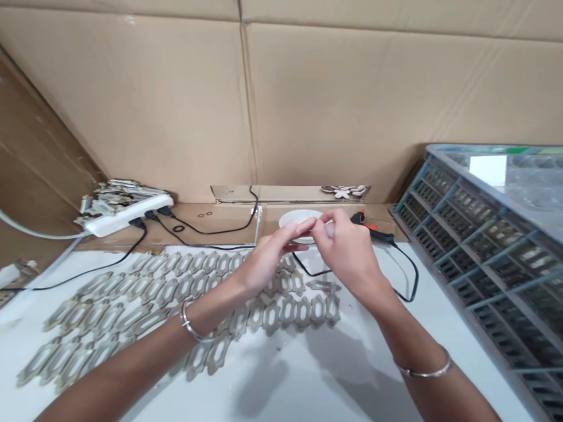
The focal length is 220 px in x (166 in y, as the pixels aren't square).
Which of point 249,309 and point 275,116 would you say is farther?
point 275,116

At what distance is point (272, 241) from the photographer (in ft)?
0.748

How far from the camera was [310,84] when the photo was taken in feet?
1.205

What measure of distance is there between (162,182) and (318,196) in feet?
1.361

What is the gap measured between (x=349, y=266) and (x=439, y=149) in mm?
404

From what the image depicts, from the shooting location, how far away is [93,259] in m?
0.454

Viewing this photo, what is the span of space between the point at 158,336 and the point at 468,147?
0.654 m

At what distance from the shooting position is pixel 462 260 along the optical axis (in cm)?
35.9

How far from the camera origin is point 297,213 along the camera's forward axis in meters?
0.509

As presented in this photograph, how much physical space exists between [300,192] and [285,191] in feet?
0.155

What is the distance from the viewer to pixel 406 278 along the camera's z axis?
0.414 metres

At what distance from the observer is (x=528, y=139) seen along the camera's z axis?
1.439 feet

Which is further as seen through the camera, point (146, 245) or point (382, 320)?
point (146, 245)

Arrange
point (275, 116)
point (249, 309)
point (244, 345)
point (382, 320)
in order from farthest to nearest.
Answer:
point (275, 116) > point (249, 309) > point (244, 345) > point (382, 320)

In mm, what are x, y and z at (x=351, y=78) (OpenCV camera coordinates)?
(119, -299, 357)

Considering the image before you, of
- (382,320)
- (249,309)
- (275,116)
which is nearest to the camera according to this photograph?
(382,320)

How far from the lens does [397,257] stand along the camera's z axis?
0.455m

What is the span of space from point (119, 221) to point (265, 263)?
0.425 m

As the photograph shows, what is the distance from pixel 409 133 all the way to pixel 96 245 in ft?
2.395

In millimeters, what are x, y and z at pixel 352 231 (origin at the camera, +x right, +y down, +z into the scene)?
(80, 31, 241)

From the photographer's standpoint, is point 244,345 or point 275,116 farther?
point 275,116

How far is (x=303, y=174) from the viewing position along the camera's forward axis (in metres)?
0.534

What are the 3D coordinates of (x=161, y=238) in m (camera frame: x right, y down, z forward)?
(-0.258, 0.080, 0.492)
